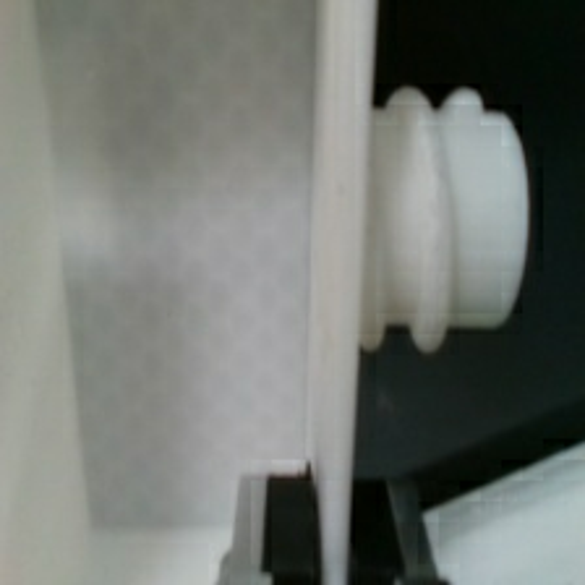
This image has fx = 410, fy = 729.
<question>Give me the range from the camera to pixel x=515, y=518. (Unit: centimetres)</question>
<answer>11.8</answer>
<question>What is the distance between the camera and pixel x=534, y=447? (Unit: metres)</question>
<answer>0.115</answer>
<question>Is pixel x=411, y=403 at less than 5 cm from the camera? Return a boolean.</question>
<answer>False</answer>
